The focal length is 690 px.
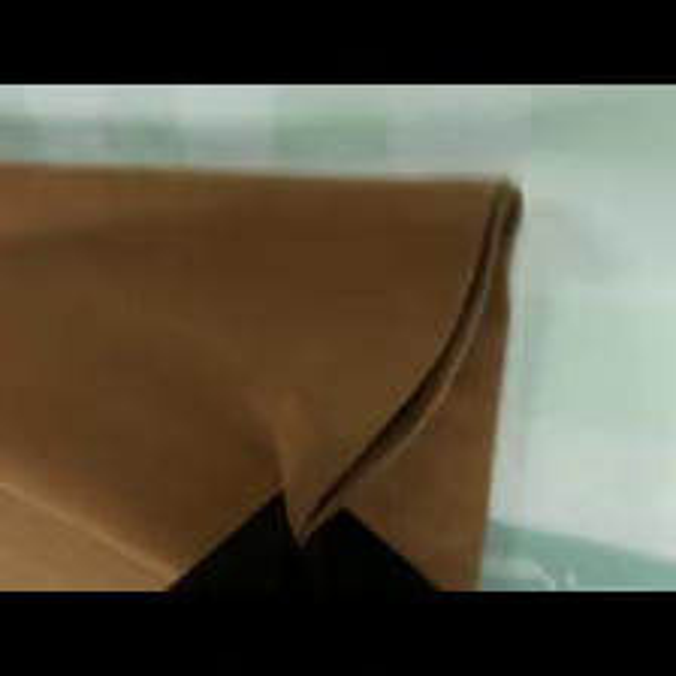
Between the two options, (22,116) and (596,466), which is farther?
(22,116)

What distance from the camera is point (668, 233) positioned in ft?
0.570

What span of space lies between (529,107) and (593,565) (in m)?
0.142

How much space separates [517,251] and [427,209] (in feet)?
0.100

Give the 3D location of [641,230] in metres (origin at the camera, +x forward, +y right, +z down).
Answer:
(0.177, 0.089, -0.037)

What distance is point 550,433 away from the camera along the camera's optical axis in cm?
21.3

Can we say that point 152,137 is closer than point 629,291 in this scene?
No

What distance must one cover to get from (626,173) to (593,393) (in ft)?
0.204

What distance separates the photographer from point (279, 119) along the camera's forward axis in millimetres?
223

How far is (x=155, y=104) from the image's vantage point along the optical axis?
0.815 ft

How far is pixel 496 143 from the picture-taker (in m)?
0.188

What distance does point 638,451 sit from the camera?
0.200 meters

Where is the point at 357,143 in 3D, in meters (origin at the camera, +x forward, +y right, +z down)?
(0.211, 0.020, -0.071)

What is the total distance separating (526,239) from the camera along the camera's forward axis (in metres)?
0.193

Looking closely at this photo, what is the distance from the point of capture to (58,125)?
0.278 metres

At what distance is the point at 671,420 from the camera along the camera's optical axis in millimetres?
192

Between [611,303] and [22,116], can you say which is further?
[22,116]

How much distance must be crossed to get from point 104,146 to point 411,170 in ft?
0.423

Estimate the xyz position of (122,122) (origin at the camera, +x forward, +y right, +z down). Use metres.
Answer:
(0.260, -0.064, -0.095)
